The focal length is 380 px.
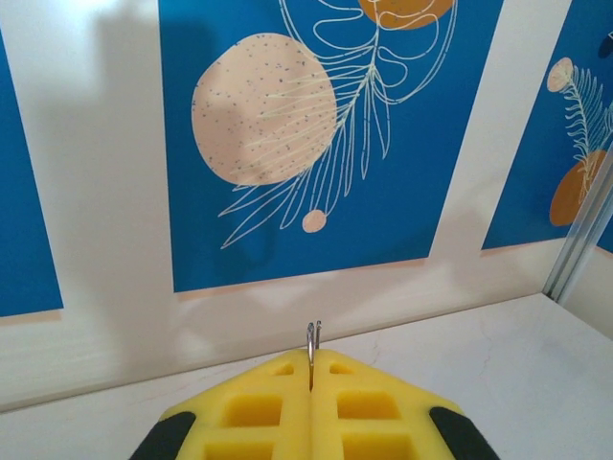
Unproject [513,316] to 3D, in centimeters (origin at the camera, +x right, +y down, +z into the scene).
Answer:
(40.8, 17.2, 73.8)

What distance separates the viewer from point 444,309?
73.9 centimetres

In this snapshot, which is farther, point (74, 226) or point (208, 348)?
point (208, 348)

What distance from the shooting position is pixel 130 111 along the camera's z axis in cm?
37.3

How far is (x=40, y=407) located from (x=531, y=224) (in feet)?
2.75

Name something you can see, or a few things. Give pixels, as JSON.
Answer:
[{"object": "keyring", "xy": [311, 336]}]

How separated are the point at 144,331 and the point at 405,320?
17.86 inches

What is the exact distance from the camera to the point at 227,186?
0.45 m

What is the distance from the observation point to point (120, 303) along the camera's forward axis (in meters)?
0.47

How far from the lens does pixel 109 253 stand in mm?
430

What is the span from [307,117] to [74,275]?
0.33m

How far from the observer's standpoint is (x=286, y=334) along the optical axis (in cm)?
60.2

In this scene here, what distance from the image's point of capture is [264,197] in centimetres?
47.5

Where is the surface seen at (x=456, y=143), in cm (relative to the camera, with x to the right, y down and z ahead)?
(22.1, -12.8, 55.6)

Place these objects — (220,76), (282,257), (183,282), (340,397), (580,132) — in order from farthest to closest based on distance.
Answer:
(580,132), (282,257), (183,282), (220,76), (340,397)

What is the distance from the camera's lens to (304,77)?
0.42m

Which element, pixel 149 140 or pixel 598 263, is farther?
pixel 598 263

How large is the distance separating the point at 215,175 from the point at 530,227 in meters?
0.62
